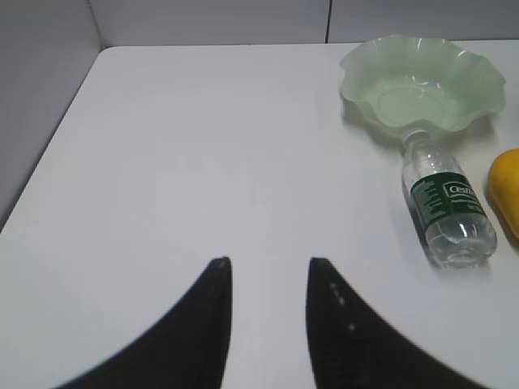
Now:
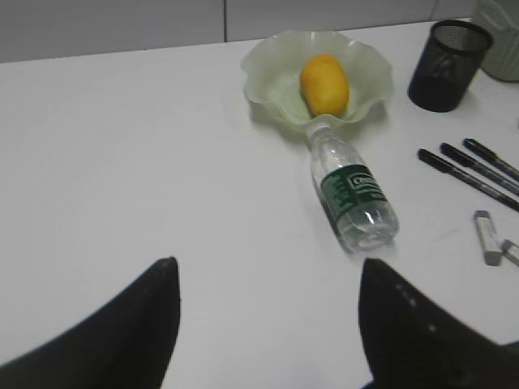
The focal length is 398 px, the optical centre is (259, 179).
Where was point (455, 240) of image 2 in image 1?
out of view
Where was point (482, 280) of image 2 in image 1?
out of view
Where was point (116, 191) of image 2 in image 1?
[205, 171]
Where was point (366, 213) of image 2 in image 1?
[460, 225]
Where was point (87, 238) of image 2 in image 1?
[175, 209]
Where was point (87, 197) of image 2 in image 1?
[179, 173]
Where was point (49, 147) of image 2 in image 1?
[152, 124]
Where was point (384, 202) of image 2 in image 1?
[482, 216]
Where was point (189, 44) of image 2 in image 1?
[290, 43]
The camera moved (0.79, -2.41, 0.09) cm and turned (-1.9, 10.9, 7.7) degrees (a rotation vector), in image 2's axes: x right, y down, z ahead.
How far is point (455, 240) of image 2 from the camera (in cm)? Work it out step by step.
Match in image 1: out of view, so can't triangulate
Depth ≈ 43.2 cm
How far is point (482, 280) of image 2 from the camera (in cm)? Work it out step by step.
Match in image 1: out of view, so can't triangulate
Depth ≈ 40.1 cm
